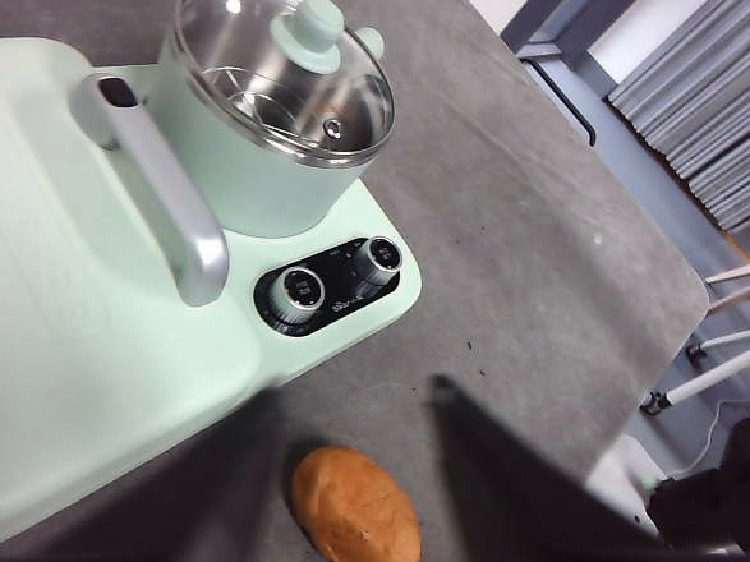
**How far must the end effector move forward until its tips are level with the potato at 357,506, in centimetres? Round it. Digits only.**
17

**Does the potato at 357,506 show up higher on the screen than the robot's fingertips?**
no

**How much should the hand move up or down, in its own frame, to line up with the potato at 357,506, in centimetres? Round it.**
down 19

